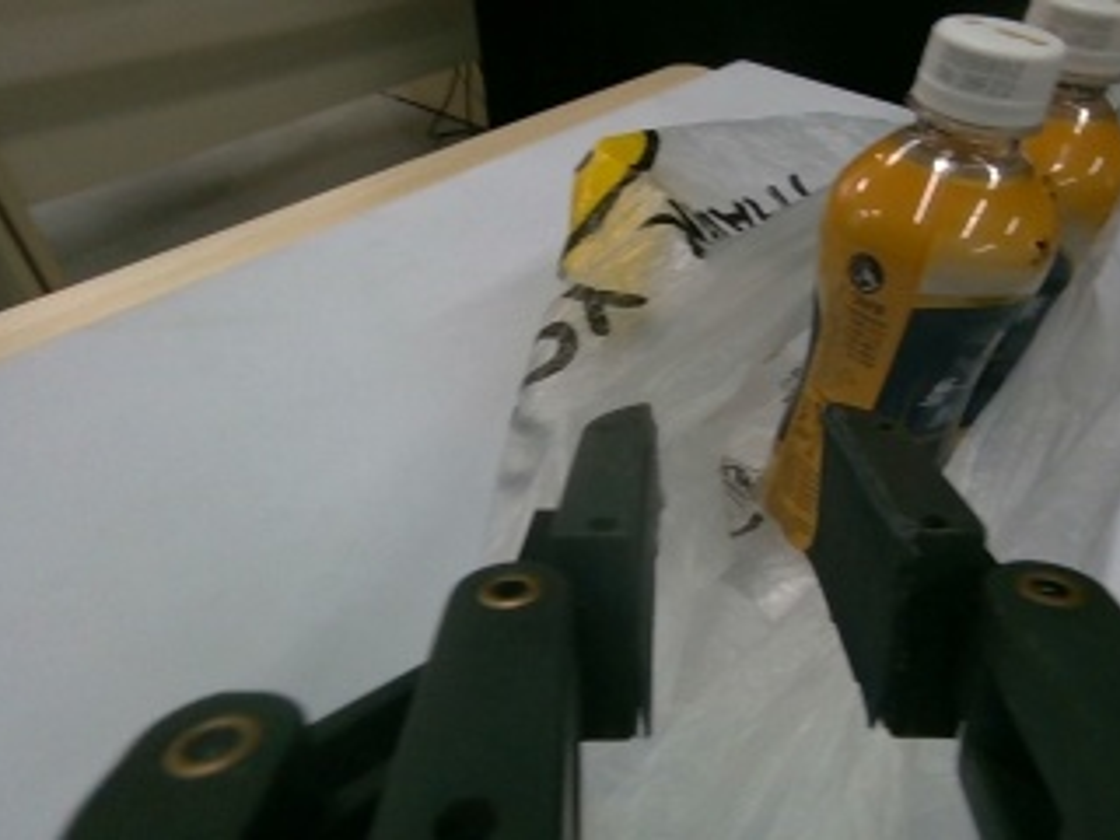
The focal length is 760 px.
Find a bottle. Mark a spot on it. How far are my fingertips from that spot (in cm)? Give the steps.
Where the fingertips would meet: at (730, 470), depth: about 11.4 cm
Bottle: at (939, 211), depth: about 18.1 cm
Forward = object depth - fingertip depth = 18.1 - 11.4 = 6.7 cm
Right of the fingertips: about 5.6 cm
Down from the fingertips: about -5.8 cm
Total distance = sqrt(forward^2 + right^2 + down^2) = sqrt(6.7^2 + 5.6^2 + (-5.8)^2) = 10.5 cm
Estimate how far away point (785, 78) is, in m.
0.631
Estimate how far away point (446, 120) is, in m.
2.106
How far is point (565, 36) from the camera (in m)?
1.182
